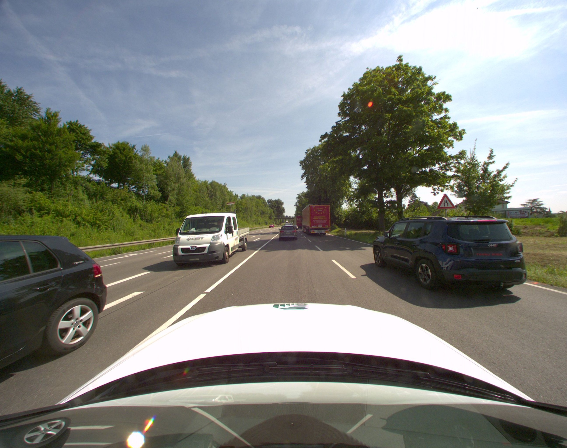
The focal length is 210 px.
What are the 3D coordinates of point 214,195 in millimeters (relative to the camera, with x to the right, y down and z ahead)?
(-22699, -8469, 65612)

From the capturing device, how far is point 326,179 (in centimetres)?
4447

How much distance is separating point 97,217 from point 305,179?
106ft

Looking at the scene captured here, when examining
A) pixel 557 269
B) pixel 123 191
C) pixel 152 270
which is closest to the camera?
pixel 557 269

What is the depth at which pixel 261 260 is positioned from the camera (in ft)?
29.8

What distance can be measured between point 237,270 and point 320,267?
283 cm

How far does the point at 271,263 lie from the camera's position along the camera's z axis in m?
8.46

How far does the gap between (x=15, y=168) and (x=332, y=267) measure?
30.8m

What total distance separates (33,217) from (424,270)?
89.3ft

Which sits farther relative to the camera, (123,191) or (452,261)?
(123,191)

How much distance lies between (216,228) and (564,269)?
11.0 m

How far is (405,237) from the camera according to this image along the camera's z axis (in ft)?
19.0

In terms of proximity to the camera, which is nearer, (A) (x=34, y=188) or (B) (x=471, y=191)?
(B) (x=471, y=191)

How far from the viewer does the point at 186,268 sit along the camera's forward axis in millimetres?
7831

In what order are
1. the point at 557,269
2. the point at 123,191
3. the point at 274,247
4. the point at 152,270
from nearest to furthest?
the point at 557,269 < the point at 152,270 < the point at 274,247 < the point at 123,191

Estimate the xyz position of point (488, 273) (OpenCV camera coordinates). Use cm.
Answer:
(345, 85, 364)

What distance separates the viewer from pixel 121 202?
101 ft

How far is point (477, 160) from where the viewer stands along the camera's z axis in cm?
1416

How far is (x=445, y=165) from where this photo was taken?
59.0 feet

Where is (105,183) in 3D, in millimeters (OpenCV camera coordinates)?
(-30346, -6491, 35462)

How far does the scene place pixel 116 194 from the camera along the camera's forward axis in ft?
92.7

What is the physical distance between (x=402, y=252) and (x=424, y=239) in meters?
0.95

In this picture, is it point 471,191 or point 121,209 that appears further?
point 121,209
